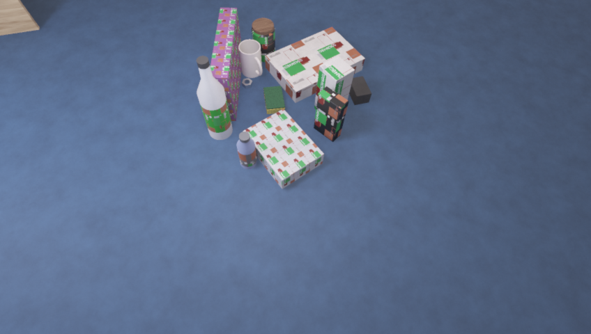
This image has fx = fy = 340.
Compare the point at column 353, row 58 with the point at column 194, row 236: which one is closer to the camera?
The point at column 194, row 236

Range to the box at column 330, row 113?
1.017 metres

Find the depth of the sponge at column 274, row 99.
1.154 metres

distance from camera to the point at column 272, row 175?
1.034 metres

